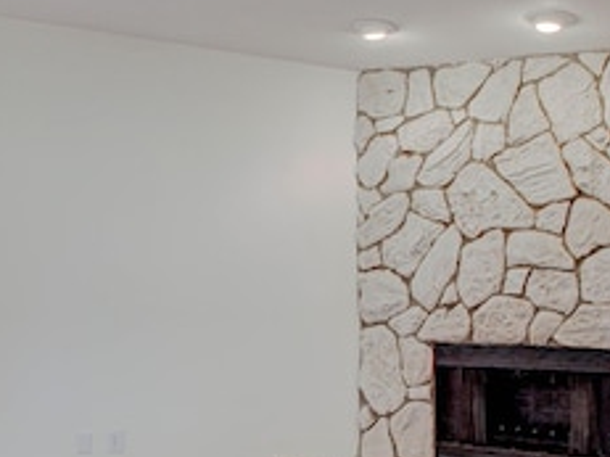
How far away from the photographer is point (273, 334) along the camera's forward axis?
4.88m

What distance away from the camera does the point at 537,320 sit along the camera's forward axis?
450 centimetres

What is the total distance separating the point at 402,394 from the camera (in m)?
4.75

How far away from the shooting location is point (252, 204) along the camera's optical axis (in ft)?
16.3

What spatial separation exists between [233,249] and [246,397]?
903 mm

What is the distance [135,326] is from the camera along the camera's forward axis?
15.9 ft

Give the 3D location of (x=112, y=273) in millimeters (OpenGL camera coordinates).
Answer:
(-1190, -281, -4857)

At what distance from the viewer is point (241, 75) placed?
16.5 ft

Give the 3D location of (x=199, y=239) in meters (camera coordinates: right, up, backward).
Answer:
(-0.66, -0.08, -4.92)

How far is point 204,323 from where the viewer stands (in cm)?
486

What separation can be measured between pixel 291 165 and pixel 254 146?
251mm

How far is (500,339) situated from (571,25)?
164 cm

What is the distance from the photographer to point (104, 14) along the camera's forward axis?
15.1 feet

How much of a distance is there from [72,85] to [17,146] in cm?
50

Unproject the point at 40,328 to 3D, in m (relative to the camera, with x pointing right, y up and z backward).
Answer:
(-1.62, -0.62, -4.77)

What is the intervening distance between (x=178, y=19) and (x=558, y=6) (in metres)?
1.93

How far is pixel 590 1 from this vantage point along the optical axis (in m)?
3.81

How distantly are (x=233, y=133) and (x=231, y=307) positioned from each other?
106 centimetres
